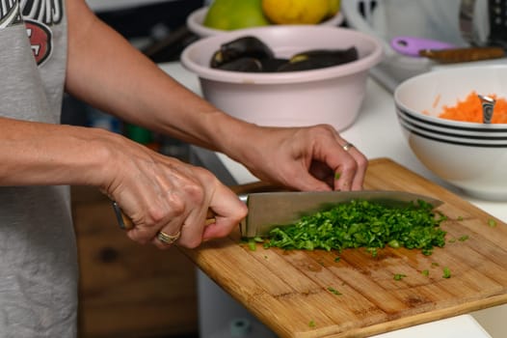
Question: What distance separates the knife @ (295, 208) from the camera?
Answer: 1.41 m.

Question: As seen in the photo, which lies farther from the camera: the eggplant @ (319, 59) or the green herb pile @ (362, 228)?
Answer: The eggplant.

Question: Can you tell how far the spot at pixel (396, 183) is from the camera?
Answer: 1.55 m.

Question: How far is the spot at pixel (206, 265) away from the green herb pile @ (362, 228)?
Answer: 0.17 m.

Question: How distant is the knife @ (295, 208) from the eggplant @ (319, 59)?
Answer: 0.34 m.

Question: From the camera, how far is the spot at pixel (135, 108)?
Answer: 1.56 m.

